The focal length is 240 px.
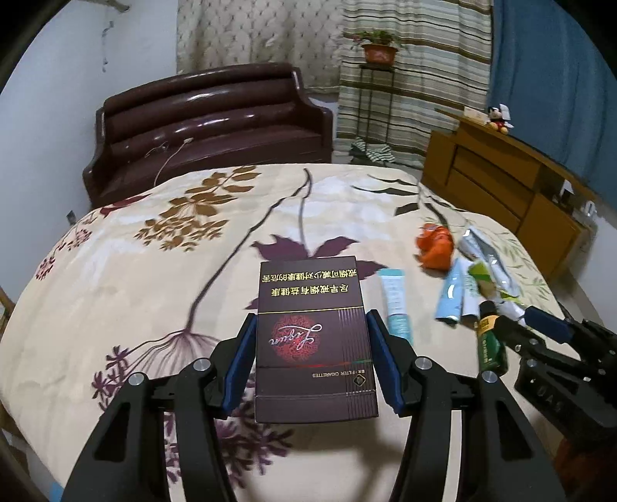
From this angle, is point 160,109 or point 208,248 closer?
point 208,248

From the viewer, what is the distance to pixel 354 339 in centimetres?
10.6

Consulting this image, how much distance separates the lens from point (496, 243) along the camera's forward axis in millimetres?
268

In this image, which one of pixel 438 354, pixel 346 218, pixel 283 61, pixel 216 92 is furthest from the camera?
pixel 283 61

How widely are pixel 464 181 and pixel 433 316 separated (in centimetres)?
162.3

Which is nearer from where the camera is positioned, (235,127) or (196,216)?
(196,216)

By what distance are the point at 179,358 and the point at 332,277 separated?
0.424ft

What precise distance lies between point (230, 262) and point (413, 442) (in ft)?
0.713

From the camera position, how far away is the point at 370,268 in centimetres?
22.4

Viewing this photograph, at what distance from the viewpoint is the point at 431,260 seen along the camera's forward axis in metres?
0.217

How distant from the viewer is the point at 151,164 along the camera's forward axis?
4.179 feet

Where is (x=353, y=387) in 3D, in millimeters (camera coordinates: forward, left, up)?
(92, -18, -56)

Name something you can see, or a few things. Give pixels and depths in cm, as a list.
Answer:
- dark maroon cigarette box (314, 340): 10.7 cm
- dark brown sofa (208, 128): 158.4 cm
- flowered bedspread (154, 293): 19.2 cm

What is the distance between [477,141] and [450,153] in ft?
0.989

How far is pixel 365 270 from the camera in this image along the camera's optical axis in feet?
0.731

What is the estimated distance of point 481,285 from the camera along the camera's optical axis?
0.201m

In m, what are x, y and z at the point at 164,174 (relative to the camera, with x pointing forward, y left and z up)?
(1.239, 0.946, 0.547)

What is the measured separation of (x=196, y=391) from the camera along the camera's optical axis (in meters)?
0.061
